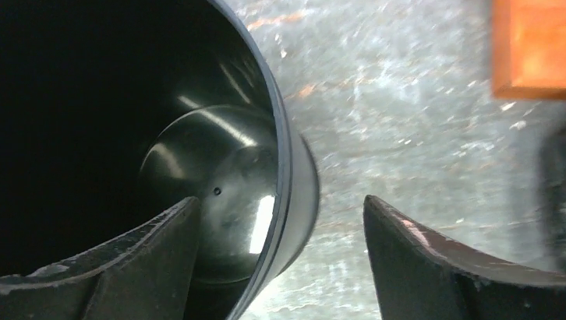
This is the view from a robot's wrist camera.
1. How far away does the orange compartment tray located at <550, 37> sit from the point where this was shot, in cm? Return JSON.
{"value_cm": 37.7}
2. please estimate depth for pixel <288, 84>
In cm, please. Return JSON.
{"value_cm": 41.4}
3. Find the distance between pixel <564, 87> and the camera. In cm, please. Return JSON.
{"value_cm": 33.3}
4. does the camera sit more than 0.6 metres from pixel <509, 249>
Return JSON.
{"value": false}
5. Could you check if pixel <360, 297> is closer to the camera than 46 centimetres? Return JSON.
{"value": true}
